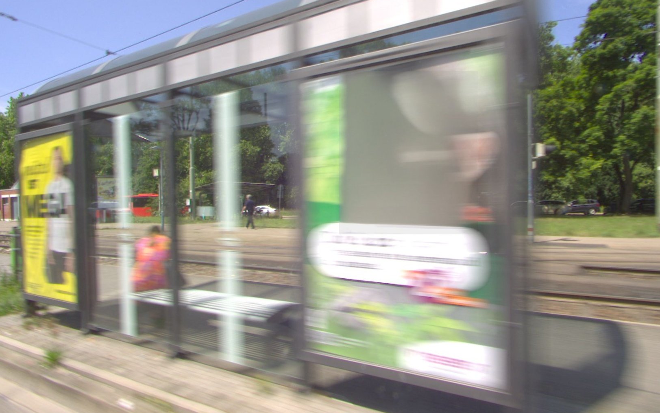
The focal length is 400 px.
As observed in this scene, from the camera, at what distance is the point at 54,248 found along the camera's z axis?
4.45m

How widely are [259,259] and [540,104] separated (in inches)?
349

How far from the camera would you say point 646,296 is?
238 inches

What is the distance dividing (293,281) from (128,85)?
17.8ft

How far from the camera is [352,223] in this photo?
2.45 meters

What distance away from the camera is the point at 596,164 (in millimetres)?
26966

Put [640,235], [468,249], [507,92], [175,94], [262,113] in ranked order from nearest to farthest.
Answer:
[507,92] → [468,249] → [175,94] → [262,113] → [640,235]

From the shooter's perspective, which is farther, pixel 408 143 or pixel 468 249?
pixel 408 143

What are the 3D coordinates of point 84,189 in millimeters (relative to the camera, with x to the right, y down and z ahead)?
(-2504, -162, 4180)

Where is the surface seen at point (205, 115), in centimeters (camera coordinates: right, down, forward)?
(-170, -120, 555)

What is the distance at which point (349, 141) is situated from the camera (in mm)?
2486

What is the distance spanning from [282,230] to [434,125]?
1820 centimetres

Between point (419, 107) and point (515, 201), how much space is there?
712 millimetres

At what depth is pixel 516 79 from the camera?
1939 millimetres

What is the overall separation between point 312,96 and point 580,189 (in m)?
28.8

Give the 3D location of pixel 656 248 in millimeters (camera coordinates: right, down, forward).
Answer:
(9240, 1129, 10956)

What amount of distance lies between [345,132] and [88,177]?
3093 mm

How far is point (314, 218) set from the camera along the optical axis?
260 centimetres

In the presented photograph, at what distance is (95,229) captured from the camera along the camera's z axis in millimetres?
4218

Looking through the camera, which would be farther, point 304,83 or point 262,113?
point 262,113

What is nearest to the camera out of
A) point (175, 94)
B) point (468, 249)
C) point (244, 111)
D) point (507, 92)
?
point (507, 92)

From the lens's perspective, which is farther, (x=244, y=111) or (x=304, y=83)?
(x=244, y=111)

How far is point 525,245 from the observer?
6.38ft
